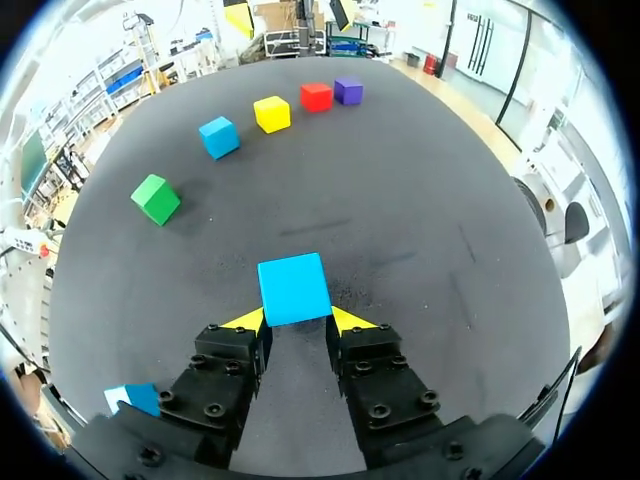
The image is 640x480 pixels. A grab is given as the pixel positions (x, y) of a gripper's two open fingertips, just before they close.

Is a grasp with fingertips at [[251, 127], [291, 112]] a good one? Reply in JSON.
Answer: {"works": true}

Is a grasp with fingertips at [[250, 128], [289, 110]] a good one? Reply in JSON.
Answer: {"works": true}

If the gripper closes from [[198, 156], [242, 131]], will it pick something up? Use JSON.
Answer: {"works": true}

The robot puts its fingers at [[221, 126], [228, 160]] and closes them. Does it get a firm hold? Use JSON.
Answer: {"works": true}

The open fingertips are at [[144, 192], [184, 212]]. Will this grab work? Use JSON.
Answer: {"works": true}

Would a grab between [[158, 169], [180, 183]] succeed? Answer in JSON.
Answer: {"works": false, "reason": "slips"}

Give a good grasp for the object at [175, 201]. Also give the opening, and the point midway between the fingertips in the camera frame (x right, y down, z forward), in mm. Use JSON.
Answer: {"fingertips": [[133, 216], [189, 184]], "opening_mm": 68, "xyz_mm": [-136, -30, 161]}

